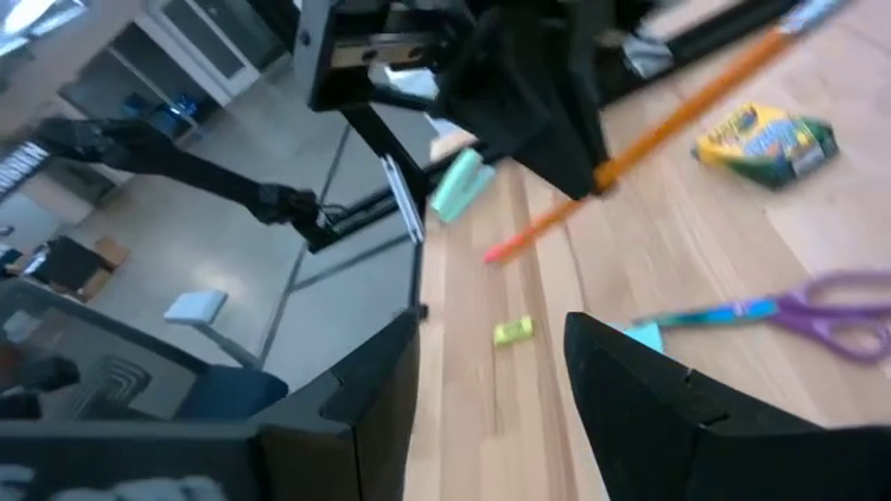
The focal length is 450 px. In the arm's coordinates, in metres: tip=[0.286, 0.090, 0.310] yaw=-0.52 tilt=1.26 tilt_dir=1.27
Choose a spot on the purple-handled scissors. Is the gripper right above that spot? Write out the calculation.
Purple-handled scissors: pixel (812, 319)
Where the gripper would land: below the image
Gap right in the image ≈ 0.125 m
Gap up in the image ≈ 0.159 m
Image right, in the arm's axes = (cos(yaw), sin(yaw)) = (cos(-0.52), sin(-0.52)) = (0.868, -0.497)
Image up, in the arm's axes = (-sin(yaw), cos(yaw)) = (0.497, 0.868)
Move = gap right × image right + gap up × image up = 0.125 × (0.868, -0.497) + 0.159 × (0.497, 0.868) = (0.188, 0.076) m
New position = tip + move = (0.286, 0.090) + (0.188, 0.076) = (0.474, 0.166) m
Distance to move = √(0.188² + 0.076²) = 0.203 m
Lined up (within 0.02 m)? 0.203 ≥ 0.02, so no
